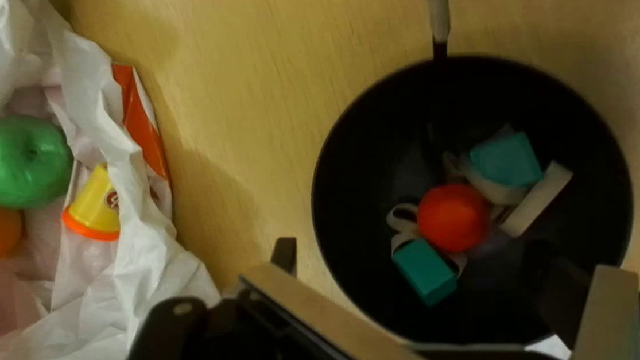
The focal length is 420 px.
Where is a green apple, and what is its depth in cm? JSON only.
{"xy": [17, 162], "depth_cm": 34.2}
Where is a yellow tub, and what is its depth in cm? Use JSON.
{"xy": [96, 205], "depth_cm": 34.8}
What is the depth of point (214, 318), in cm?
10.8
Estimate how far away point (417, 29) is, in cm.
29.3
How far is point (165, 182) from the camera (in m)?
0.364
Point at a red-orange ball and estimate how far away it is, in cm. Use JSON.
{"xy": [453, 217], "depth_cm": 26.8}
